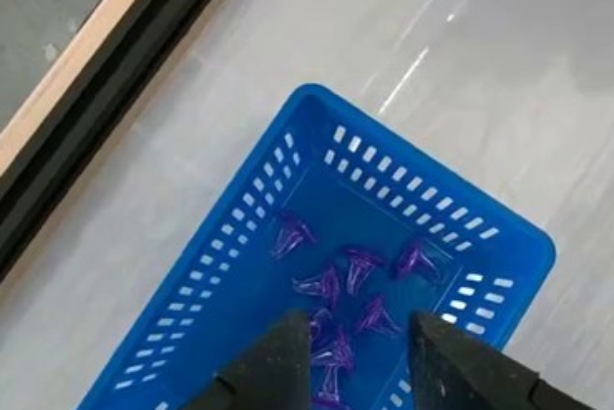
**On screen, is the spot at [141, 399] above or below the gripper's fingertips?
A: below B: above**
A

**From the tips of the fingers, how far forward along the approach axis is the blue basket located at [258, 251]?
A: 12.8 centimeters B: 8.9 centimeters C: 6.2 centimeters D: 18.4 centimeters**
A

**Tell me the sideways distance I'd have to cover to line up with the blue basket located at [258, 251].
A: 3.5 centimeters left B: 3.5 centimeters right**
A

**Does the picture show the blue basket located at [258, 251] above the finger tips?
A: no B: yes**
B

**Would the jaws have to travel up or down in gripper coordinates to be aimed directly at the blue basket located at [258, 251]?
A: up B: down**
B

